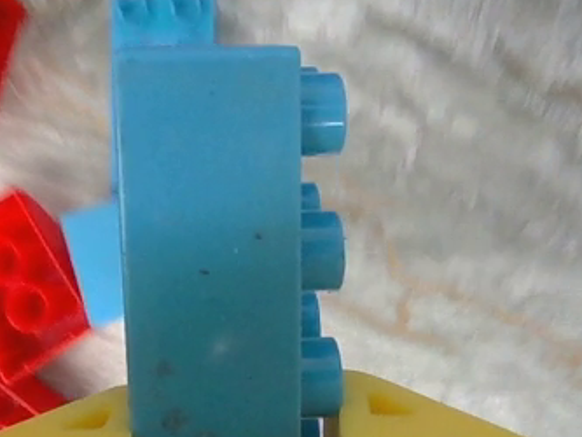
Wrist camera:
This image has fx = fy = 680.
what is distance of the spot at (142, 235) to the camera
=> 71 millimeters
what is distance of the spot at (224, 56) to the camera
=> 70 millimeters
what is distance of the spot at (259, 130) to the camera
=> 72 millimeters
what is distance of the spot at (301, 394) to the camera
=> 81 millimeters
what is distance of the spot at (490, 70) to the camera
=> 218 millimeters
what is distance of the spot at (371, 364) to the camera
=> 215 millimeters
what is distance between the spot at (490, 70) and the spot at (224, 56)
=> 165 millimeters
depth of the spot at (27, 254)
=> 194 millimeters
